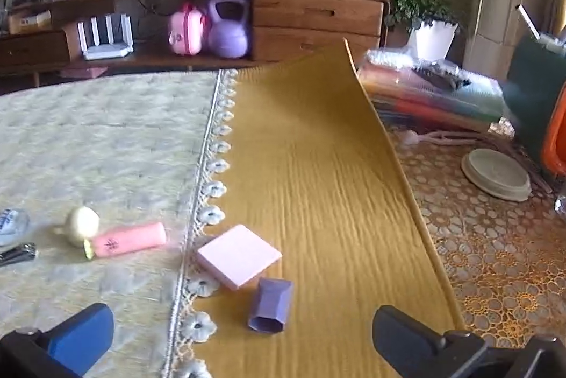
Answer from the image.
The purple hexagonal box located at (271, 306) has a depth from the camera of 227 millimeters.
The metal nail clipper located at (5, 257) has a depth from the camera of 270 millimeters.
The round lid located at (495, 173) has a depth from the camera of 355 millimeters.
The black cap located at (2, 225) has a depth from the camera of 282 millimeters.
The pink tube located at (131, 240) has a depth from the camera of 275 millimeters.
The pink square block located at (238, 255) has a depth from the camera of 266 millimeters.
